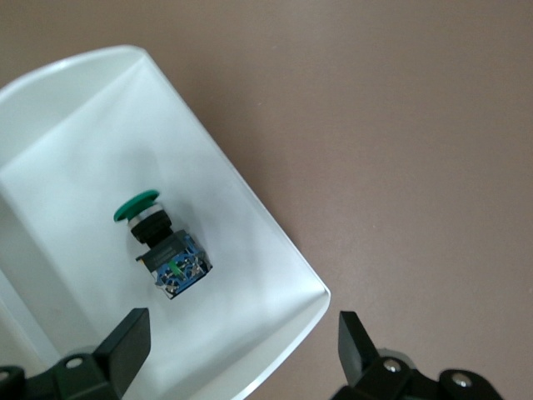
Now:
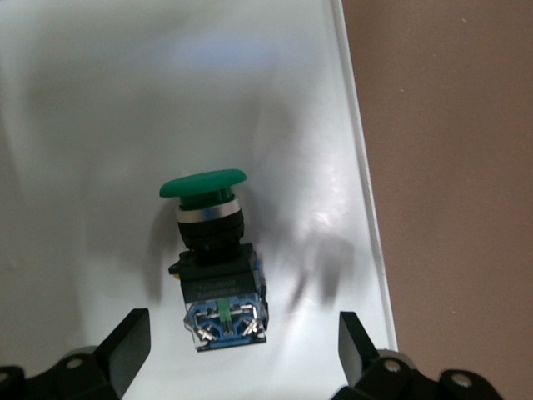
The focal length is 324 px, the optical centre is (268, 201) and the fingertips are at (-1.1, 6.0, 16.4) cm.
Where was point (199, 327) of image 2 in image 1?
[165, 284]
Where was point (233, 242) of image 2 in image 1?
[163, 227]
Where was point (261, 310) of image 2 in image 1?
[194, 258]
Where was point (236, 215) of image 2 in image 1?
[160, 212]
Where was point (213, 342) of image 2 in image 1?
[177, 290]
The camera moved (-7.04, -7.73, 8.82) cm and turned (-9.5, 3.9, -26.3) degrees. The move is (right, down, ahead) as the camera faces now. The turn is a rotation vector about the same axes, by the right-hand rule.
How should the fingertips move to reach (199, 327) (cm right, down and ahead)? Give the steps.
In image 1: (165, 284)
Lens distortion: small
Corrected for the turn = (165, 284) rotated by (9.5, -3.9, 26.3) degrees = (128, 173)
Disparity in y = 173 - 327 = -154 px
Pixels from centre = 173 - 201 = -28 px
Depth = (focal length · move down - pixels from centre · move ahead) / disparity = (324 · (-7.73) - (-28) · 8.82) / (-154) = (-2504.52 - (-246.96)) / (-154) = -2257.56 / (-154) = 14.7 cm
Right of the camera = (x - centre x) · depth / focal length = (199 - 268) · 14.7 / 324 = -3.1 cm
Down from the camera = (y - centre y) · depth / focal length = (327 - 201) · 14.7 / 324 = 5.7 cm
From the fingertips = (right, down, depth) - fingertips = (-3.1, 5.7, 14.7) - (-1.1, 6.0, 16.4) = (-2.0, -0.3, -1.7) cm
Is that point where the fingertips would close? maybe
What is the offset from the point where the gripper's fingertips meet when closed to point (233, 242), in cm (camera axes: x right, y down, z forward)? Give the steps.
In image 1: (163, 227)
Lens distortion: small
Corrected for the turn = (163, 227) rotated by (9.5, -3.9, 26.3) degrees = (149, 119)
Disparity in y = 119 - 242 = -123 px
Pixels from centre = 119 - 201 = -82 px
Depth = (focal length · move down - pixels from centre · move ahead) / disparity = (324 · (-7.73) - (-82) · 8.82) / (-123) = (-2504.52 - (-723.24)) / (-123) = -1781.28 / (-123) = 14.5 cm
Right of the camera = (x - centre x) · depth / focal length = (233 - 268) · 14.5 / 324 = -1.6 cm
Down from the camera = (y - centre y) · depth / focal length = (242 - 201) · 14.5 / 324 = 1.8 cm
From the fingertips = (right, down, depth) - fingertips = (-1.6, 1.8, 14.5) - (-1.1, 6.0, 16.4) = (-0.5, -4.2, -1.9) cm
Is that point where the fingertips would close? no
